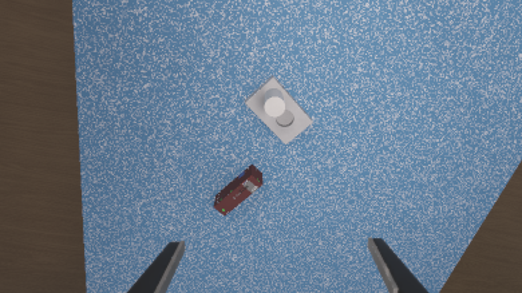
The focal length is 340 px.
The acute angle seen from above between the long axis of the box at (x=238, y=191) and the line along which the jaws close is 42°.
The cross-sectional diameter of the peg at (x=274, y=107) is 28 millimeters.
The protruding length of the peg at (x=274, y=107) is 44 millimeters.
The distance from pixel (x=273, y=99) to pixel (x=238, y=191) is 170 millimeters.
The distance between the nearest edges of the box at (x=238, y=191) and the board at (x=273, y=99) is 68 millimeters.
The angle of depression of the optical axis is 66°.
